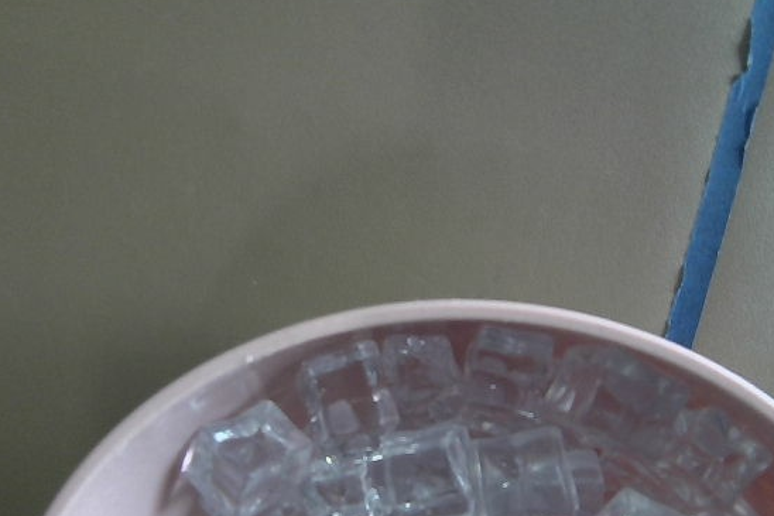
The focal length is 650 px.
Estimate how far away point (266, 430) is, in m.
0.174
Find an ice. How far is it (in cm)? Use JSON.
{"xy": [246, 460], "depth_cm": 17.0}
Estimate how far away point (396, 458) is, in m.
0.172
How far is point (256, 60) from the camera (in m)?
0.211
